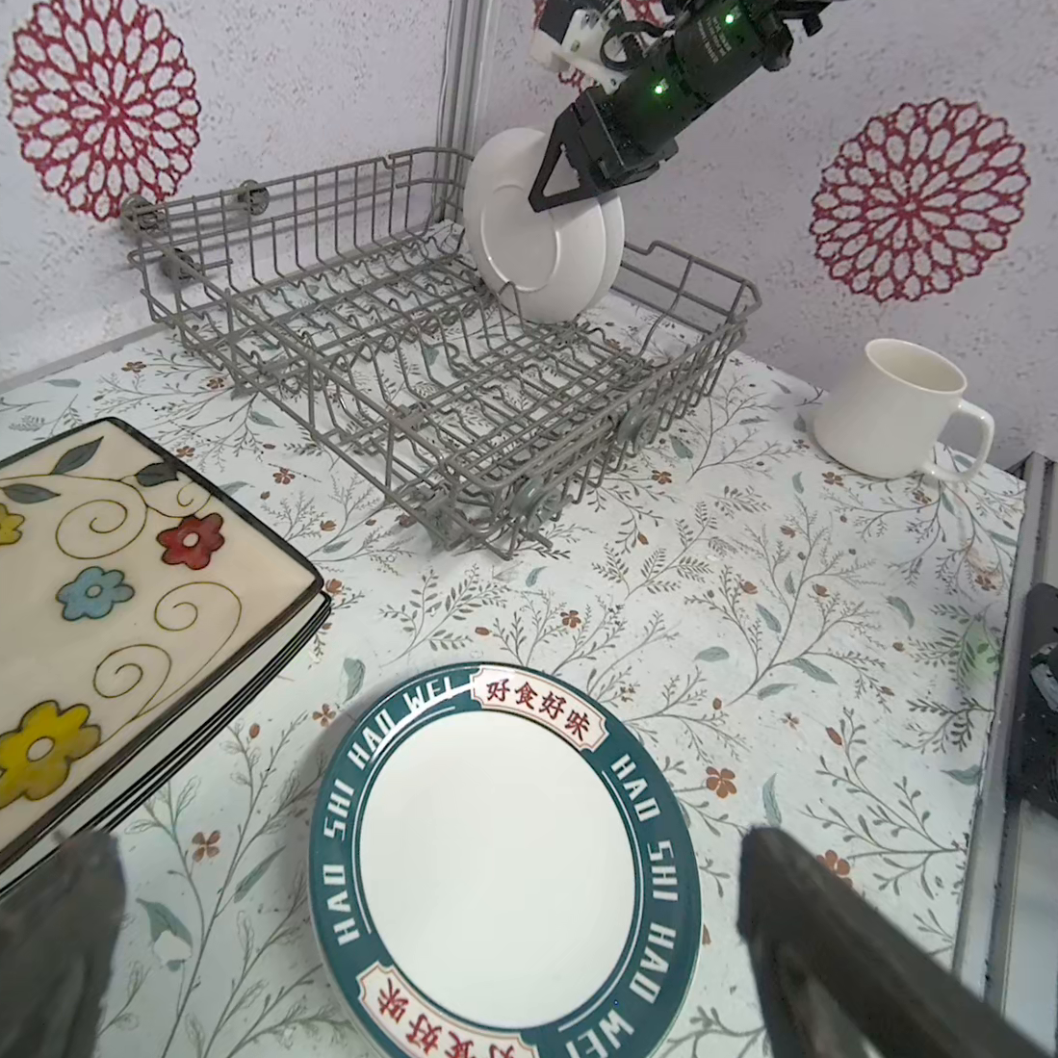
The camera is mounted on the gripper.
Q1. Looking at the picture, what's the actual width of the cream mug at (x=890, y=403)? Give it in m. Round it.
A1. ~0.14 m

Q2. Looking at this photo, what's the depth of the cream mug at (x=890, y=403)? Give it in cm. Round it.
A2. ~55 cm

